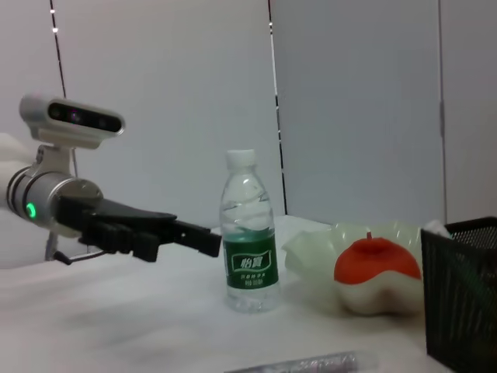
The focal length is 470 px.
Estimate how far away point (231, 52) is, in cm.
94.0
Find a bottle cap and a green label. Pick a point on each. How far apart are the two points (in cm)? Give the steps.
Bottle cap: pixel (237, 158), depth ~ 50.0 cm
Green label: pixel (251, 260), depth ~ 50.3 cm
Difference across the image ~ 11.0 cm
Depth difference = 50.3 - 50.0 = 0.3 cm
Total distance = sqrt(difference across the image**2 + depth difference**2) = sqrt(11.0**2 + 0.3**2) = 11.0 cm
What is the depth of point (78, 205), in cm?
40.3
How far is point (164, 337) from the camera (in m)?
0.481
